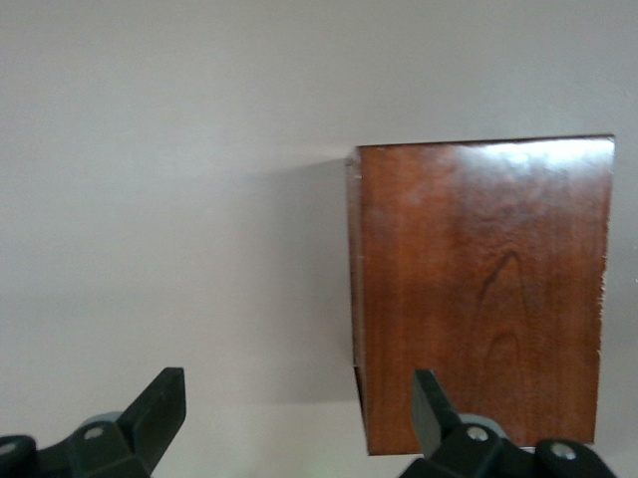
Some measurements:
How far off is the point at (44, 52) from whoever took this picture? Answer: ~22 inches
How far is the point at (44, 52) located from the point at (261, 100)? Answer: ~13 inches
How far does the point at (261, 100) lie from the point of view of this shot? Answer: ~23 inches
